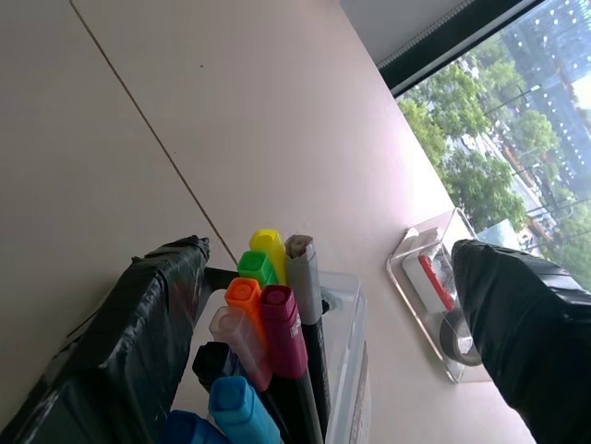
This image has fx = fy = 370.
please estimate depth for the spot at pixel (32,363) 137 millimetres
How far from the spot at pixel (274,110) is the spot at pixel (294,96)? 42 millimetres
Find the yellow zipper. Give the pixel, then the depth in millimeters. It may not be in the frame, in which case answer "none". none
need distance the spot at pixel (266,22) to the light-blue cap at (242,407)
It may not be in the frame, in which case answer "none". 364 millimetres
